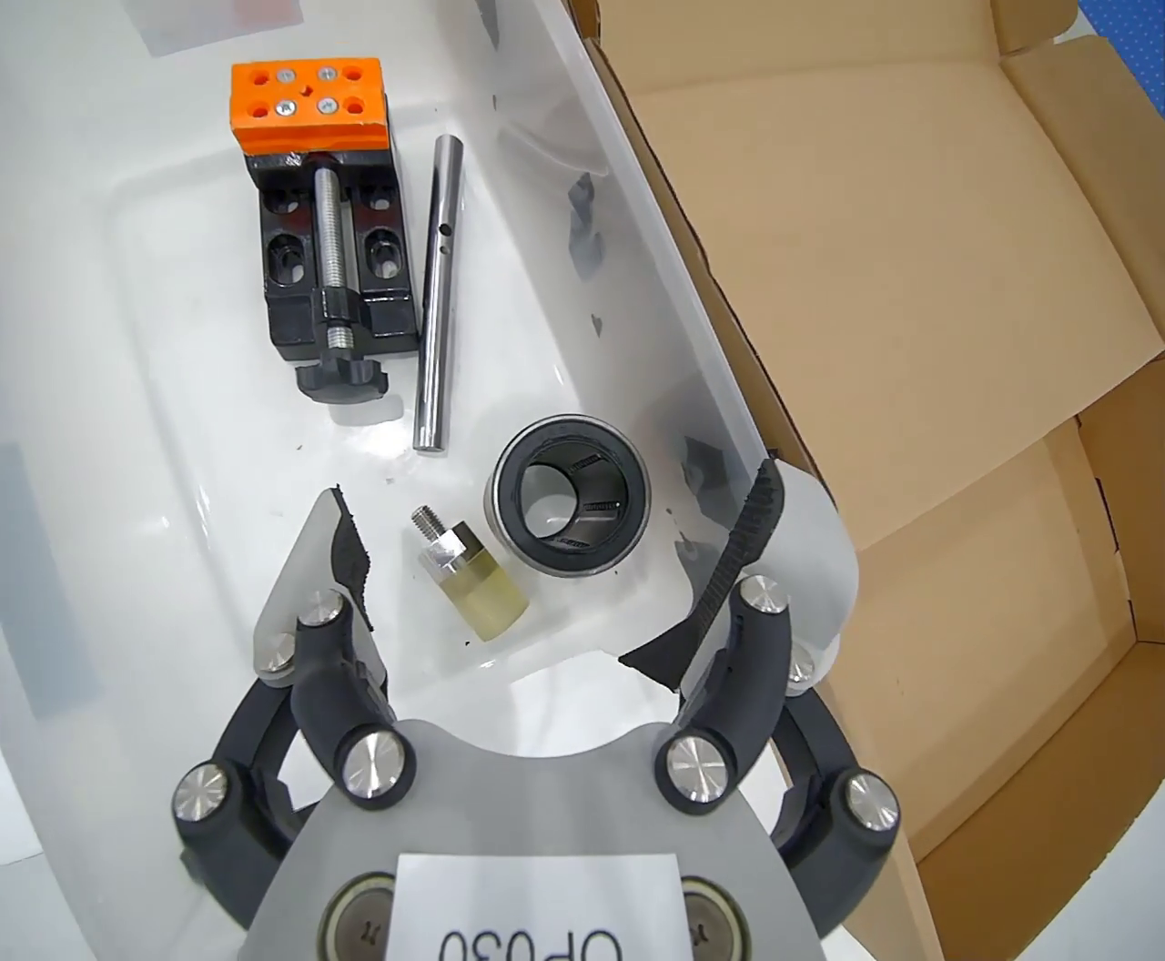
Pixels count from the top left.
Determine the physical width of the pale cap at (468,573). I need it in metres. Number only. 0.023
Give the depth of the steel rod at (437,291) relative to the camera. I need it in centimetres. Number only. 19.5
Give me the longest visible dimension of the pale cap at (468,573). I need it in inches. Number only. 2.4
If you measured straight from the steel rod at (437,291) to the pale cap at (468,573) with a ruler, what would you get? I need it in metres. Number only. 0.124
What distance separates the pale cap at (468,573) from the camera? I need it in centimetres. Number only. 17.3
